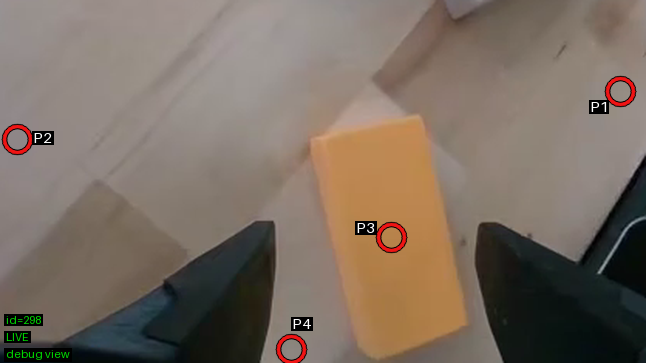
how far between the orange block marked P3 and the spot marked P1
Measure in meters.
0.106m.
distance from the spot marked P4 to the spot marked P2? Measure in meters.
0.089m.
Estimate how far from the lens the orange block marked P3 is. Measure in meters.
0.134m.
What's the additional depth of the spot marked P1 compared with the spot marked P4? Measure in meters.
0.031m.
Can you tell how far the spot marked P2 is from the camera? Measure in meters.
0.124m.
